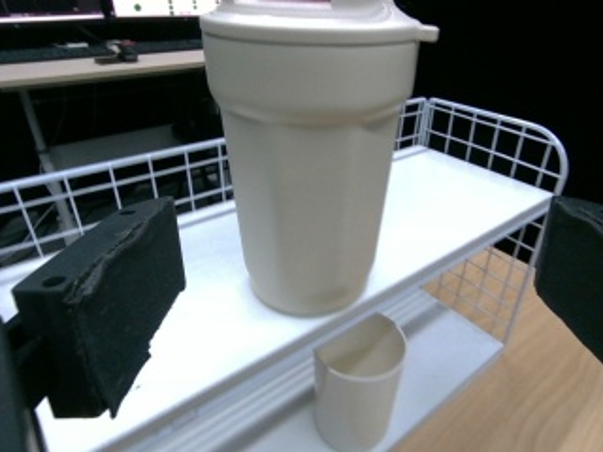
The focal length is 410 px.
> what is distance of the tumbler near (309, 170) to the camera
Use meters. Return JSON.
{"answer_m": 0.161}
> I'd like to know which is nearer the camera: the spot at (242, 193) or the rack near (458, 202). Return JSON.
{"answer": "spot at (242, 193)"}
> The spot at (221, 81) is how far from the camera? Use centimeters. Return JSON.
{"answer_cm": 15.7}
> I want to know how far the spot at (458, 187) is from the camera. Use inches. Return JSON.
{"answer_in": 13.8}
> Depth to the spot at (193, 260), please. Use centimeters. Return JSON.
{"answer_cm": 26.2}
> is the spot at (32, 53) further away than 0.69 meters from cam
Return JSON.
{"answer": true}
